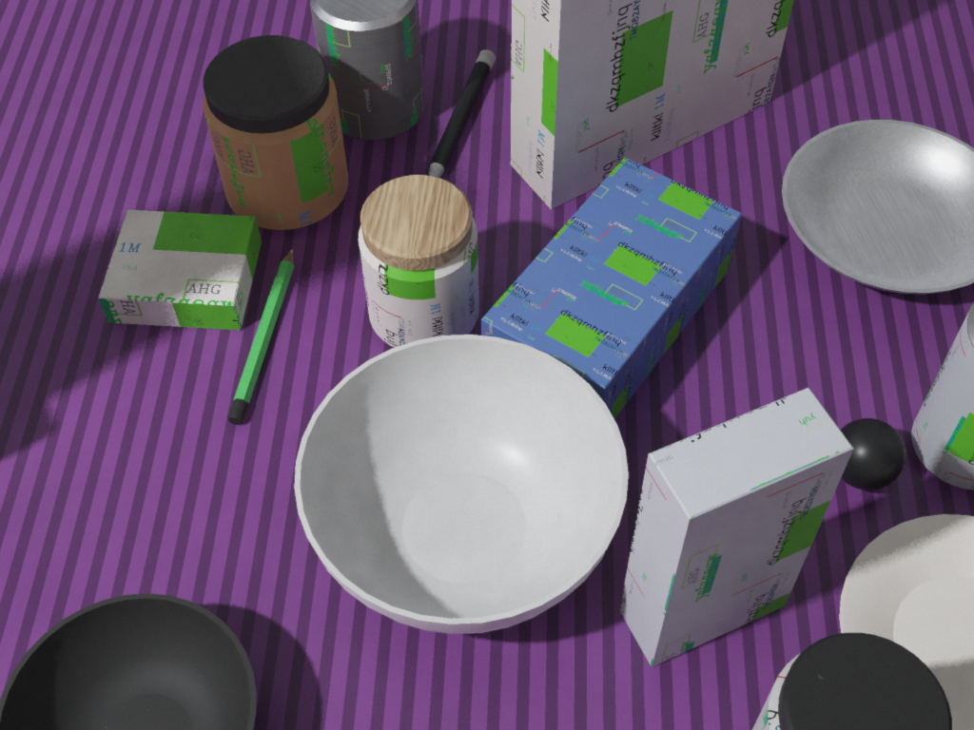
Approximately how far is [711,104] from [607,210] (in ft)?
0.507

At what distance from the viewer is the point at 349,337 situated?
0.831m

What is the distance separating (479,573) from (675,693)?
0.421ft

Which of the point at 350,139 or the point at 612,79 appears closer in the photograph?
the point at 612,79

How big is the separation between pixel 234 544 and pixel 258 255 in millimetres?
221

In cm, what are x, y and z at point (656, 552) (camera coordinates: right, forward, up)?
(8.3, 61.7, -9.2)

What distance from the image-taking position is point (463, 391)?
2.509 ft

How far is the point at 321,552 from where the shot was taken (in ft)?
2.171

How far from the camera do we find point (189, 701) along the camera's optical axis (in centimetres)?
68.5

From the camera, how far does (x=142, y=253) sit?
838mm

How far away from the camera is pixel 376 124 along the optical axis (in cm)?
91.7

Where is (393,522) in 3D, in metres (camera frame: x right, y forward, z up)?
(-0.055, 0.746, -0.093)

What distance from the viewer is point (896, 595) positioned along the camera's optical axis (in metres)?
0.715

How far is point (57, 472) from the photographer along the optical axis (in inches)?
30.46

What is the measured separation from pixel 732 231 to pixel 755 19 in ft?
0.529

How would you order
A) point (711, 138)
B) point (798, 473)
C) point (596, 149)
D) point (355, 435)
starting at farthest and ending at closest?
point (711, 138), point (596, 149), point (355, 435), point (798, 473)

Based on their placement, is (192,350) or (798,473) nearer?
(798,473)
